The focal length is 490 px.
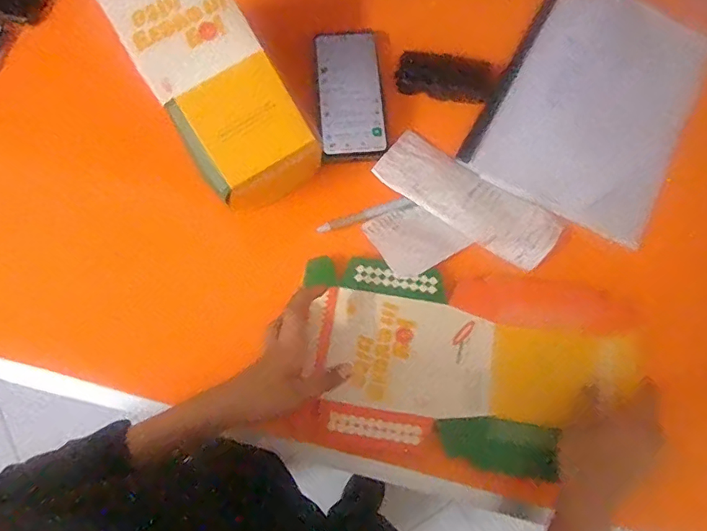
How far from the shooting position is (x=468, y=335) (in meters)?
0.468

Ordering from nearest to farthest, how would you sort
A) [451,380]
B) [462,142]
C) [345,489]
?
[345,489] < [451,380] < [462,142]

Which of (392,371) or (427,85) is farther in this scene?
(427,85)

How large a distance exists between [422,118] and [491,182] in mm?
106

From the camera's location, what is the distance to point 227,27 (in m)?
0.457

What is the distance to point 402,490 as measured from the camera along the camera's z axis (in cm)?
41.1

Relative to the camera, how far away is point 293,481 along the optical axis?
408mm

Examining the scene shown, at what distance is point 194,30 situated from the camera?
45.5 centimetres

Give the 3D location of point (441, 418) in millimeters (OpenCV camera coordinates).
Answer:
(79, 137, 440)

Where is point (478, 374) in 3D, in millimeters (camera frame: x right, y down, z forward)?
(116, 101, 454)

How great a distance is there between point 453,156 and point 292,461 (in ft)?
1.142

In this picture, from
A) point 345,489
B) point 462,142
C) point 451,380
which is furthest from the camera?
point 462,142

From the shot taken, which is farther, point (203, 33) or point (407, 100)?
point (407, 100)

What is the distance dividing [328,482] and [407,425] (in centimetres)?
8.4

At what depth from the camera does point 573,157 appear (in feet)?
1.727

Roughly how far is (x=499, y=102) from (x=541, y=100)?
46 mm

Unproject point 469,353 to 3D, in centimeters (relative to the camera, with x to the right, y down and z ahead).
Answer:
(11.0, 8.3, 46.2)

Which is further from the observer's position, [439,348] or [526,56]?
[526,56]

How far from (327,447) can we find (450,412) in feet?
0.373

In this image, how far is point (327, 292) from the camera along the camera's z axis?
47.0 centimetres

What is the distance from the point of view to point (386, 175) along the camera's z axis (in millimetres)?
526

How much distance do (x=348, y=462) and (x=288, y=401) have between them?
0.074 metres

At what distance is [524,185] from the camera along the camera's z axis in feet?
1.707
